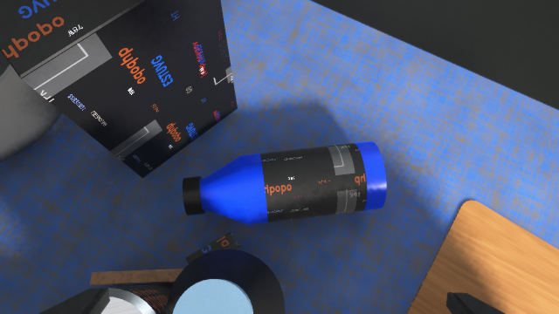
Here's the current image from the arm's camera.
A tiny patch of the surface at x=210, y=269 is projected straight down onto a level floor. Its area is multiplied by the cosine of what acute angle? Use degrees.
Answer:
65 deg.
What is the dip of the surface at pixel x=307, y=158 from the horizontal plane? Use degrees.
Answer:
31 deg.
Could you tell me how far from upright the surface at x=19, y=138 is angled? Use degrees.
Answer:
16 deg.
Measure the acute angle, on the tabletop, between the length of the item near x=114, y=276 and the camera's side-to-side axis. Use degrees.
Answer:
2 deg.
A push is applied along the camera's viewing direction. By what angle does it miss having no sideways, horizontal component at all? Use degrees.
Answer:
17 deg.
